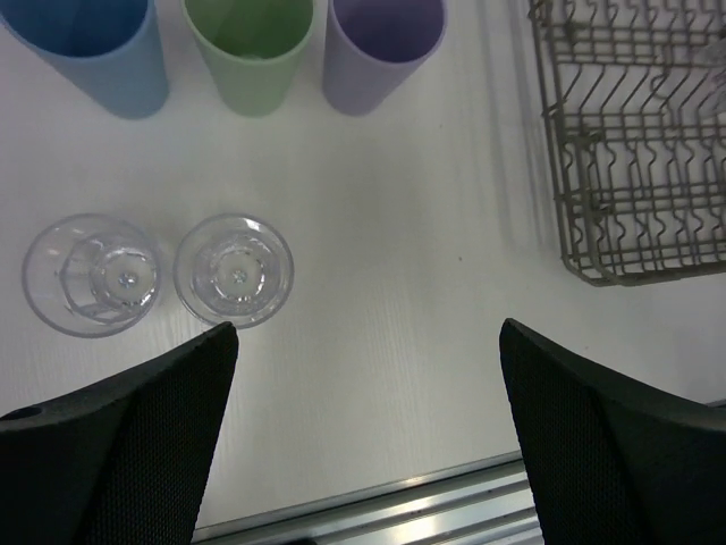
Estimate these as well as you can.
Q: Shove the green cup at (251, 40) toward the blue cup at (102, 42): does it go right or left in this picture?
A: left
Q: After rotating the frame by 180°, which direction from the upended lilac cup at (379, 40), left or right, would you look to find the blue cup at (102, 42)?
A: right
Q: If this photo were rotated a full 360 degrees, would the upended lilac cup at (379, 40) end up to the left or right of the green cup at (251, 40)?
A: right
